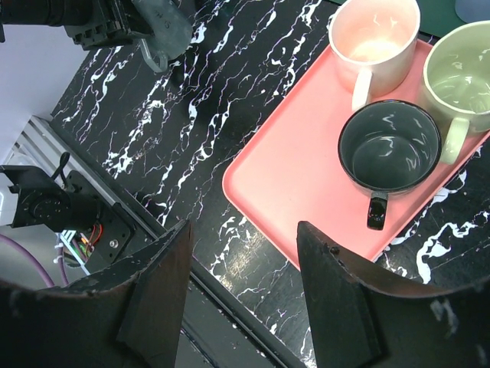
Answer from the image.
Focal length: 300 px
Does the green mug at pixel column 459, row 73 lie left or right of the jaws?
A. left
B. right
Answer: B
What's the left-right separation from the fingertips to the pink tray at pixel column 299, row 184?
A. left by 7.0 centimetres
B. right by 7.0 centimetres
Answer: B
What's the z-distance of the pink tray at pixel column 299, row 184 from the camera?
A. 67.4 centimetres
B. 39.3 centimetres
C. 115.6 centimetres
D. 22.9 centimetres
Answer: B
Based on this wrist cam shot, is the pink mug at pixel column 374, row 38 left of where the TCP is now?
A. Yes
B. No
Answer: B
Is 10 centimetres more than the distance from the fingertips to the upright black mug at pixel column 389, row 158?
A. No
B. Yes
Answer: A
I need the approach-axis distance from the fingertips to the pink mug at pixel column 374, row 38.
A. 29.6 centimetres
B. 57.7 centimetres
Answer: A
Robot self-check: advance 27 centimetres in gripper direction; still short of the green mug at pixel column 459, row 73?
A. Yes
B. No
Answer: B
